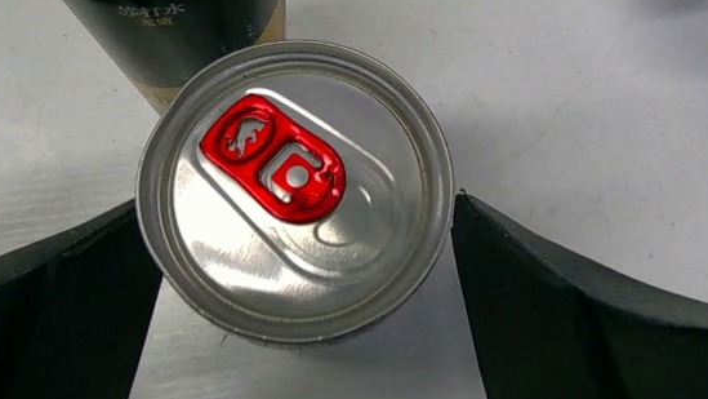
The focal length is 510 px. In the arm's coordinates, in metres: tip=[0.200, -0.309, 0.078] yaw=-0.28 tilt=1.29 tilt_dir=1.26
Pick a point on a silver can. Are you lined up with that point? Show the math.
Silver can: pixel (295, 187)
Going straight down, the gripper lands at: (312, 202)
Offset right in the picture ≈ -0.005 m
Offset up in the picture ≈ -0.011 m (measured parallel to the ground, though from here the point appears above the landing spot)
Picture right, in the arm's axes = (cos(yaw), sin(yaw)) = (cos(-0.28), sin(-0.28)) = (0.961, -0.276)
Picture up, in the arm's axes = (-sin(yaw), cos(yaw)) = (0.276, 0.961)
Move = offset right × picture right + offset up × picture up = -0.005 × (0.961, -0.276) + (-0.011) × (0.276, 0.961) = (-0.008, -0.009) m
Goal = tip + move = (0.200, -0.309) + (-0.008, -0.009) = (0.192, -0.318) m
Length of the move = √((-0.008)² + (-0.009)²) = 0.012 m
Lined up (within 0.02 m)? 0.012 < 0.02, so yes
